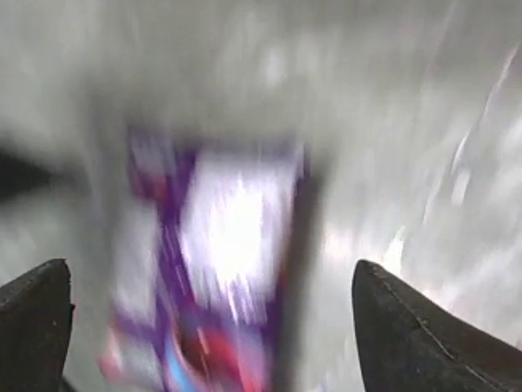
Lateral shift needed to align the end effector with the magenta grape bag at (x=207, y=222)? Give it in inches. Left: 0.3 inches
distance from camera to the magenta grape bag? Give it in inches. Approximately 13.3 inches
